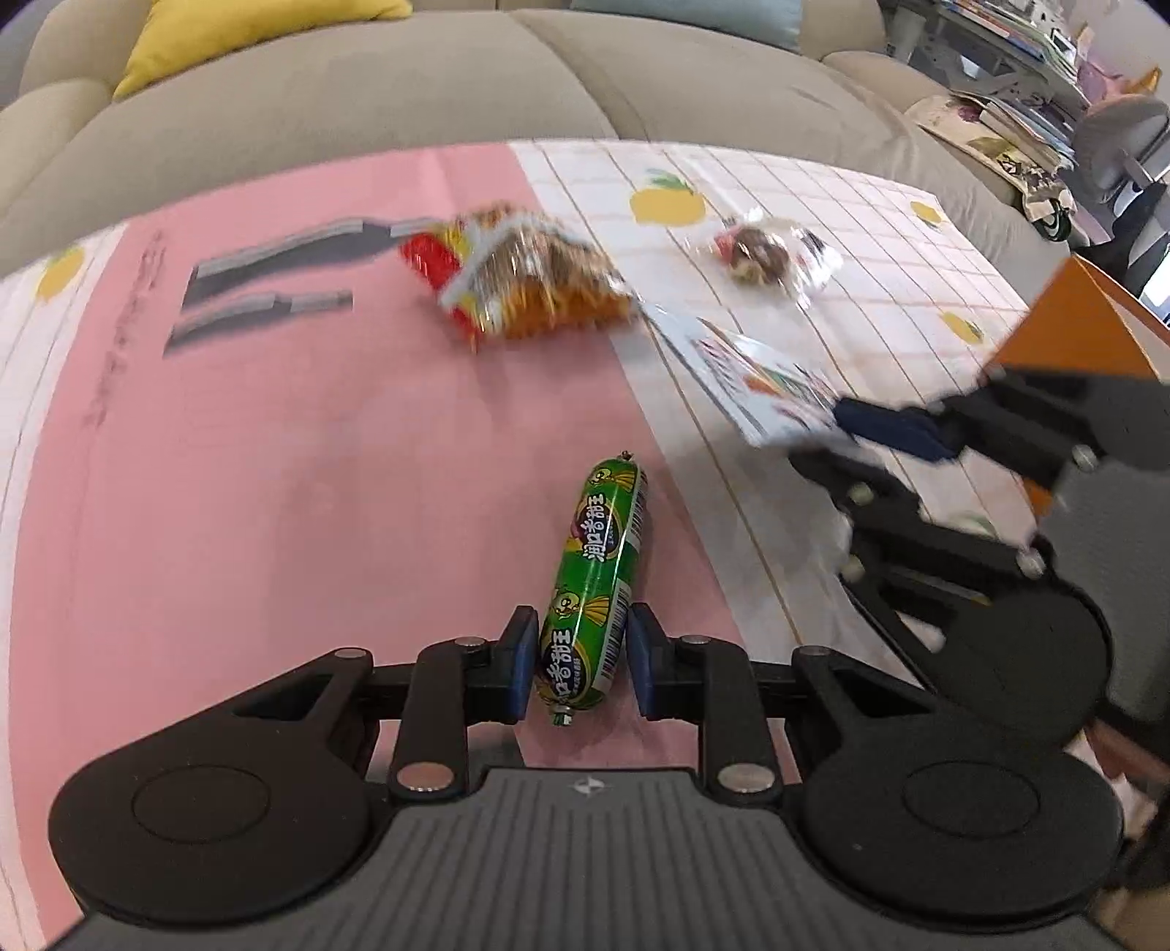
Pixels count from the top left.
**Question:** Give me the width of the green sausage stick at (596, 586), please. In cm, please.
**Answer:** About 2.2 cm

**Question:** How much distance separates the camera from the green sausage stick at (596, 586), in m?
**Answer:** About 0.145 m

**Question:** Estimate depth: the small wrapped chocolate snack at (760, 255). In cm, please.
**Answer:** About 27.2 cm

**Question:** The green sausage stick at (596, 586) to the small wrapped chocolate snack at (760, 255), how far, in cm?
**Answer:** About 22.2 cm

